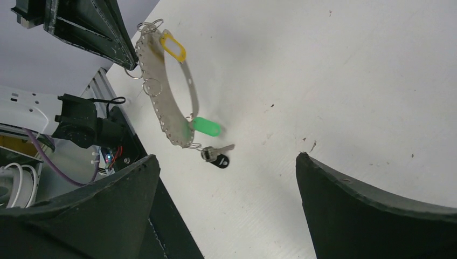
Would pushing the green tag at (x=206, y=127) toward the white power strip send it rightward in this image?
no
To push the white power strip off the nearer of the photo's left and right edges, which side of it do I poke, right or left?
right
